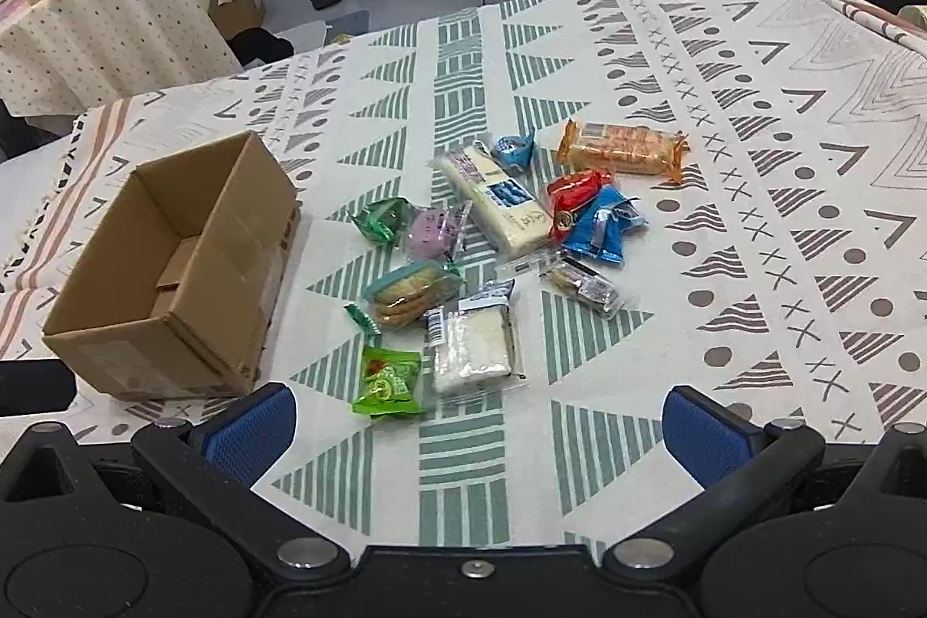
The photo shows the cloth at pixel (x=126, y=26), relative to the packet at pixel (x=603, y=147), on the left.
If the cardboard box at pixel (x=237, y=9) were picked up and set down at the packet, it would have traveled across the image to the right.
toward the cardboard box at pixel (x=237, y=9), the camera-relative depth direction for the packet: farther
